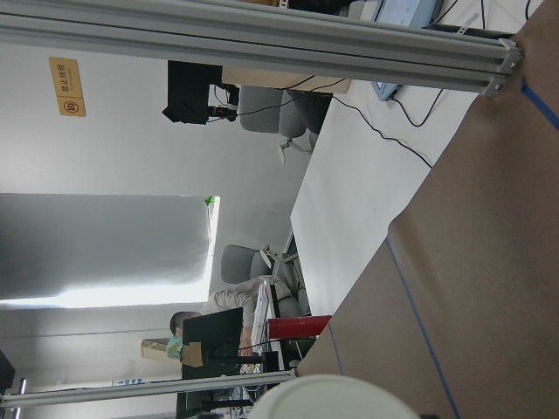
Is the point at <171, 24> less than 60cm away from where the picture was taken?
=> yes
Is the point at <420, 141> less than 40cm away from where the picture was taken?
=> no
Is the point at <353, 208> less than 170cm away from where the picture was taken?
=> yes
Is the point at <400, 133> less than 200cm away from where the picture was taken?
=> yes
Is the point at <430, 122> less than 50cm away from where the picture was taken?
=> no
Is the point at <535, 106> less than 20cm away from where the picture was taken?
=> no
